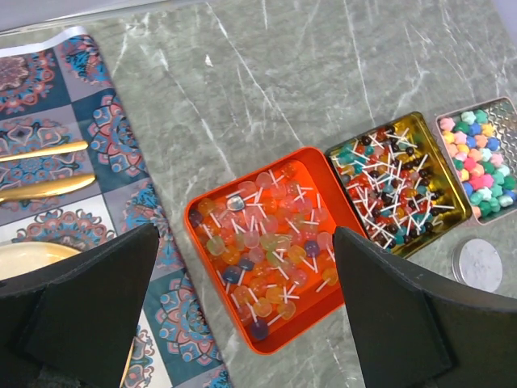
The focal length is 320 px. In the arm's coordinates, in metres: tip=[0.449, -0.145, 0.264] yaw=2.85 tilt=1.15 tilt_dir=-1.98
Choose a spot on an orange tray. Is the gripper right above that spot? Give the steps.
Orange tray: at (315, 173)
Going straight down, the gripper lands at: (204, 256)
Error right in the image ≈ 0.144 m
Error up in the image ≈ 0.115 m
Image right, in the arm's axes = (cos(yaw), sin(yaw)) = (cos(2.85), sin(2.85)) = (-0.958, 0.287)
Image up, in the arm's axes = (-sin(yaw), cos(yaw)) = (-0.287, -0.958)
Move = error right · image right + error up · image up = 0.144 · (-0.958, 0.287) + 0.115 · (-0.287, -0.958) = (-0.171, -0.069) m
Goal = tip + move = (0.449, -0.145) + (-0.171, -0.069) = (0.278, -0.214) m
Distance to move = √((-0.171)² + (-0.069)²) = 0.184 m
Lined up (within 0.02 m)? 0.184 ≥ 0.02, so no
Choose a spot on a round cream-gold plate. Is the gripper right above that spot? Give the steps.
Round cream-gold plate: at (20, 258)
Going straight down, the gripper lands at: (204, 256)
Error right in the image ≈ -0.185 m
Error up in the image ≈ -0.005 m
Image right, in the arm's axes = (cos(yaw), sin(yaw)) = (cos(2.85), sin(2.85)) = (-0.958, 0.287)
Image up, in the arm's axes = (-sin(yaw), cos(yaw)) = (-0.287, -0.958)
Move = error right · image right + error up · image up = -0.185 · (-0.958, 0.287) + (-0.005) · (-0.287, -0.958) = (0.179, -0.048) m
Goal = tip + move = (0.449, -0.145) + (0.179, -0.048) = (0.628, -0.193) m
Distance to move = √(0.179² + (-0.048)²) = 0.185 m
Lined up (within 0.02 m)? 0.185 ≥ 0.02, so no
